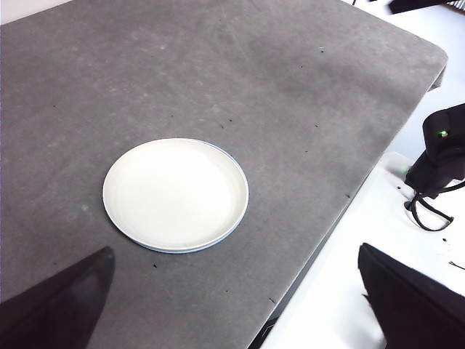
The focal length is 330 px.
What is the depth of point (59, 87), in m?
0.610
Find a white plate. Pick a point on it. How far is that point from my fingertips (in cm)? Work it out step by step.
Where the fingertips would meet: at (240, 254), depth ≈ 12.3 cm
White plate: at (176, 192), depth ≈ 50.3 cm
Forward = object depth - fingertip depth = 50.3 - 12.3 = 38.0 cm
Right of the fingertips ≈ -9.4 cm
Down from the fingertips ≈ -0.3 cm
Total distance = √(forward² + right² + down²) = √(38.0² + (-9.4)² + (-0.3)²) = 39.1 cm
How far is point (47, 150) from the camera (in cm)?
52.2
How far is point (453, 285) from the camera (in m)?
0.460
